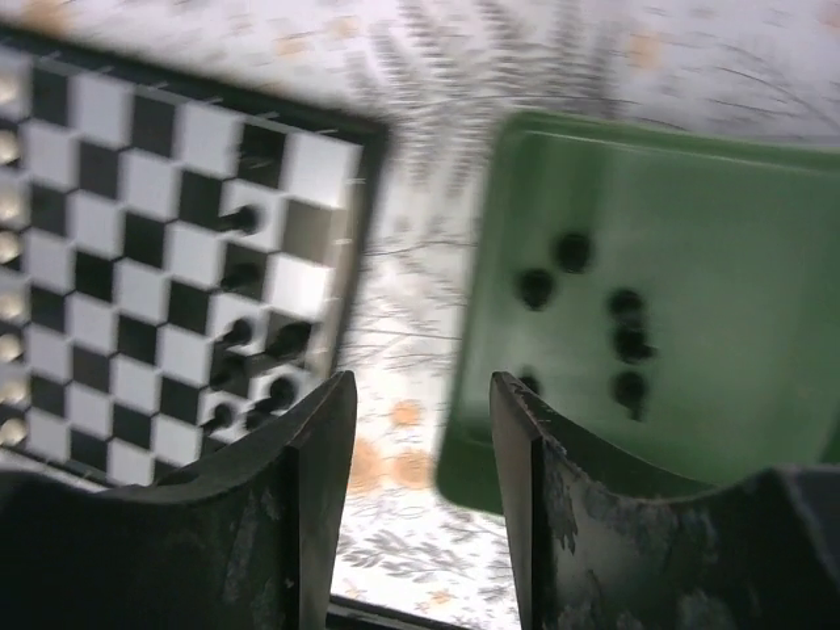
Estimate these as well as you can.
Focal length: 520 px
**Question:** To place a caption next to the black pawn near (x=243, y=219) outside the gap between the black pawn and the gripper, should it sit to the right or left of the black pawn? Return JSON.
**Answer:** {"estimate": "left"}

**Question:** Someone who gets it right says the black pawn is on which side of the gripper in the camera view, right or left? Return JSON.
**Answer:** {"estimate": "left"}

